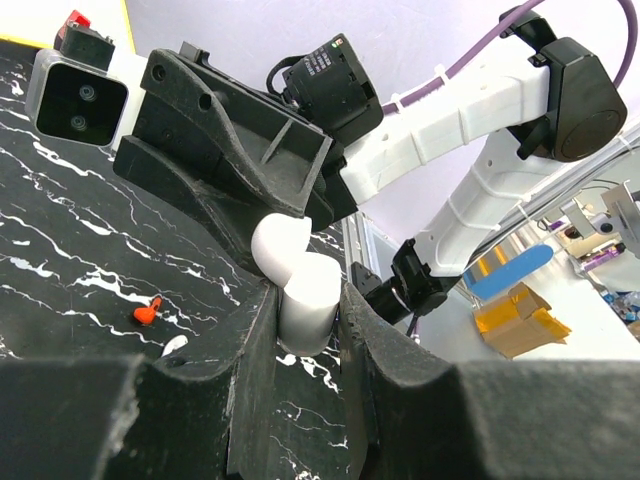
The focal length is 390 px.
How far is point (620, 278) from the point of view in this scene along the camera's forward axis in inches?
94.96

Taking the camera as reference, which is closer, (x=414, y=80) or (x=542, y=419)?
(x=542, y=419)

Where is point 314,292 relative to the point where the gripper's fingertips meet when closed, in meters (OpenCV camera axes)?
(0.002, -0.002, -0.018)

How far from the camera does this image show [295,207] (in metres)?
0.14

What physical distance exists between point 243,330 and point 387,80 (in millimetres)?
650

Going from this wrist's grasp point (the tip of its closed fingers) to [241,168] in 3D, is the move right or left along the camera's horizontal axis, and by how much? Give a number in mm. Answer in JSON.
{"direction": "left", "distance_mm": 27}

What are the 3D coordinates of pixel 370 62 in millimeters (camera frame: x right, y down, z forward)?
(94, -295, 638)

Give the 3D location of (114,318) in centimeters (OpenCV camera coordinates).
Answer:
(-16.2, 6.2, 31.7)

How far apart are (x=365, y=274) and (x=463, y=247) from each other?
0.22 meters

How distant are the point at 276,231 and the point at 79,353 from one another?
8.93 inches

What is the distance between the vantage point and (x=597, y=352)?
2139 mm

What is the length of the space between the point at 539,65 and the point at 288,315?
296 mm

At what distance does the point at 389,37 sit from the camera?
2.017 ft

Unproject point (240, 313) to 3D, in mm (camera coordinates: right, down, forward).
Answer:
(-20, 20, 110)

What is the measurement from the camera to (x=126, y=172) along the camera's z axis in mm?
211

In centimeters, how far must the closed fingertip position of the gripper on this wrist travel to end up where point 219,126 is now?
8.6

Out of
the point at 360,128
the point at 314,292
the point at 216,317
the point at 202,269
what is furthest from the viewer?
the point at 202,269

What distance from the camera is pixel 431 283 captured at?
516 millimetres

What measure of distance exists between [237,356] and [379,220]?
0.80 meters

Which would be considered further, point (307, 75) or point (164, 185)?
point (307, 75)

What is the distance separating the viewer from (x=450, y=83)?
1.055 feet

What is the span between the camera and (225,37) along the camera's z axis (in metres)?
0.61

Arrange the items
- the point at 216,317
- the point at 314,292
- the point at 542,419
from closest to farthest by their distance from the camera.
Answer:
1. the point at 542,419
2. the point at 314,292
3. the point at 216,317

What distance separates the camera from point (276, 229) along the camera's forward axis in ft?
0.46

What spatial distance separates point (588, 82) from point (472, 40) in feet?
1.25

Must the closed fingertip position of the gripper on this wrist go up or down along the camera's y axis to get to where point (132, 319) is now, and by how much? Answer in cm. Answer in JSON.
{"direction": "down", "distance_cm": 4.6}
